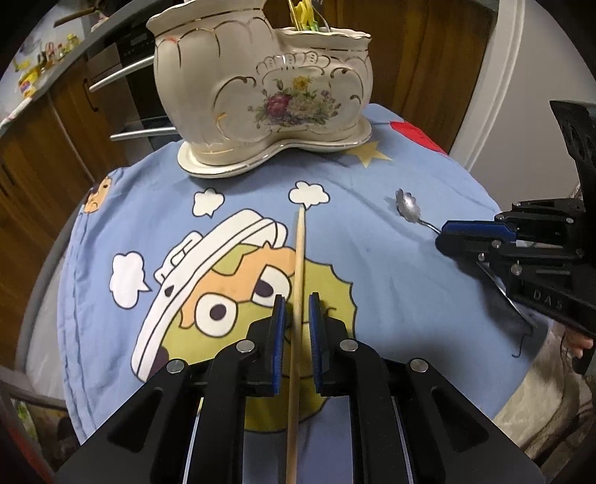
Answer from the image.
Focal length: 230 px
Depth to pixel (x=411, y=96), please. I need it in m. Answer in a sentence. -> The camera sees pixel (x=411, y=96) at a depth of 0.319 m.
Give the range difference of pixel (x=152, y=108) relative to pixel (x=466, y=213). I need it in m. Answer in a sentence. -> The front-to-back separation from pixel (x=466, y=213) back to pixel (x=152, y=108) is 0.294 m.
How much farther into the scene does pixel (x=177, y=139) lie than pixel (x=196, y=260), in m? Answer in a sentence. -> Measured from the camera, pixel (x=177, y=139) sits behind pixel (x=196, y=260) by 0.394 m.
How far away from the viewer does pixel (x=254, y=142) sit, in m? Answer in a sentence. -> Looking through the camera, pixel (x=254, y=142) is about 0.162 m away.
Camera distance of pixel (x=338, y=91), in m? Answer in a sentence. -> The z-distance from the camera to pixel (x=338, y=91) is 0.135 m.
